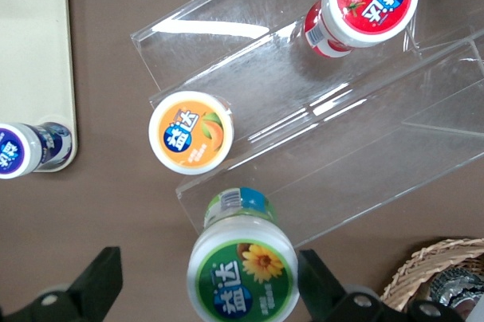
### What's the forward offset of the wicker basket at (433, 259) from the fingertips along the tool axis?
Roughly 16.9cm

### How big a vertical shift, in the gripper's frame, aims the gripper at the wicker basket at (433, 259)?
Down: 9.6cm

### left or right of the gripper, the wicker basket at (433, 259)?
Right

